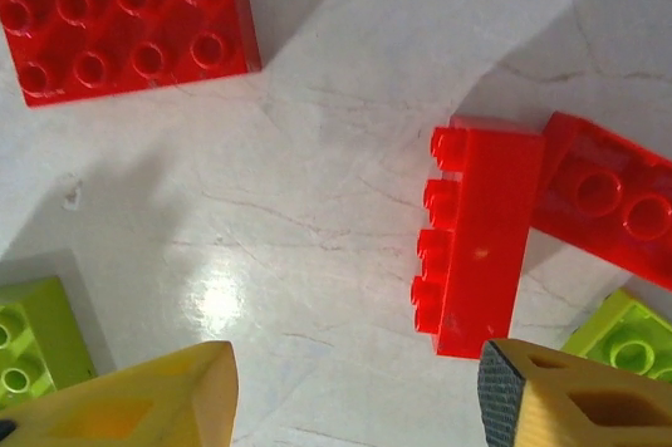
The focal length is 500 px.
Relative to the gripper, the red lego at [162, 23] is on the left.
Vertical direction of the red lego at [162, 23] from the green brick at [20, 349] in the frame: up
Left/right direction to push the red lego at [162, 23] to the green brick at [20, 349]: left.
